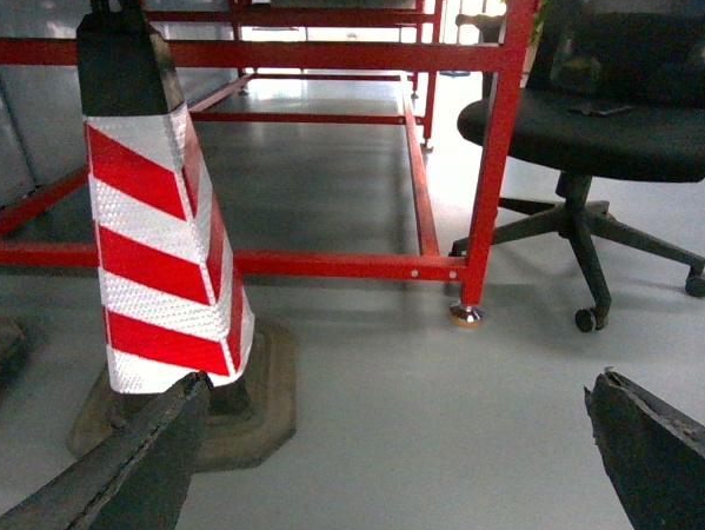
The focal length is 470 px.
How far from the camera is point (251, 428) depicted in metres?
0.771

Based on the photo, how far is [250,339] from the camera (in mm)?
853

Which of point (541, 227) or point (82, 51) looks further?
point (541, 227)

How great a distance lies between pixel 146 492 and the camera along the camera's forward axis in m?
0.079

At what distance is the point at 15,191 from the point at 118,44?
1143 millimetres

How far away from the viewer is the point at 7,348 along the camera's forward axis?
35.18 inches

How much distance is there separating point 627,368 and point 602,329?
0.127 meters

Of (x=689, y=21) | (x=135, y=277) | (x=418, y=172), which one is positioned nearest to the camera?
(x=135, y=277)

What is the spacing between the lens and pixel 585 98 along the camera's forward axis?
1.176 meters

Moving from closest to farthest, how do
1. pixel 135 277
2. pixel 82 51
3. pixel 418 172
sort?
pixel 82 51
pixel 135 277
pixel 418 172

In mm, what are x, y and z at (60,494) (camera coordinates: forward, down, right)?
(68, 34, -43)

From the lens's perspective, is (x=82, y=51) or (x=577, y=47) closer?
(x=82, y=51)

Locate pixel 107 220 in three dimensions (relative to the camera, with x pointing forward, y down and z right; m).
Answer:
(0.635, -0.059, -0.329)

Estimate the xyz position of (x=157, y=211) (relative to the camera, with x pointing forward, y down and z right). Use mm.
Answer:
(638, -72, -264)

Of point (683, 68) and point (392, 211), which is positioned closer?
point (683, 68)

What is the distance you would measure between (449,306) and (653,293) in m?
0.533

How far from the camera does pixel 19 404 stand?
0.851m

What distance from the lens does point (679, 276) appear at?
1263 millimetres

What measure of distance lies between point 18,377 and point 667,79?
5.077ft

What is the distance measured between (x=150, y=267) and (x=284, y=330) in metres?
0.390

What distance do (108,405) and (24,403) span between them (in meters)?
0.188

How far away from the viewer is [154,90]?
589 millimetres

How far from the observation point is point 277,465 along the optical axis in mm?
745
